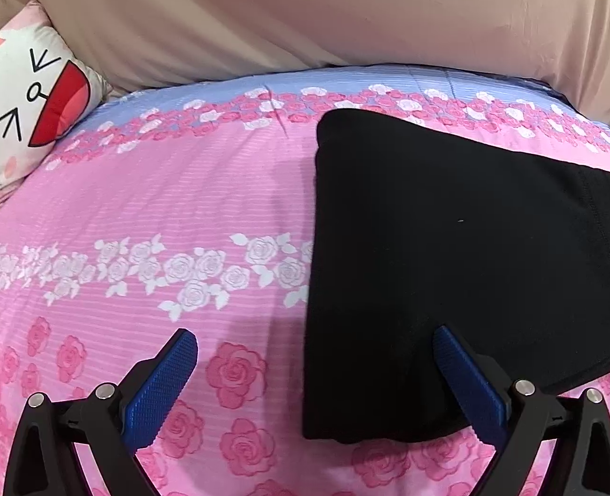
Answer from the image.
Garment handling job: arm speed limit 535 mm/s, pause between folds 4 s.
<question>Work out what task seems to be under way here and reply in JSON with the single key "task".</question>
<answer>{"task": "folding or handling a black garment on a bed"}</answer>
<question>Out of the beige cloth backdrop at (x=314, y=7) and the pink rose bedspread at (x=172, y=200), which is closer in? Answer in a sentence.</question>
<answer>In the depth comparison of the beige cloth backdrop at (x=314, y=7) and the pink rose bedspread at (x=172, y=200), the closer one is the pink rose bedspread.</answer>
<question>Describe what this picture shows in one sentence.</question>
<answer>Two dark gripper jaws with blue pads reach over a piece of black fabric lying on a pink floral bedsheet, with a patterned pillow at the upper left and beige cloth behind.</answer>
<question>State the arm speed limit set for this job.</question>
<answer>The arm speed limit is 535 mm/s.</answer>
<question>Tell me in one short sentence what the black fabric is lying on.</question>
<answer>The black fabric is lying on the pink floral bedsheet.</answer>
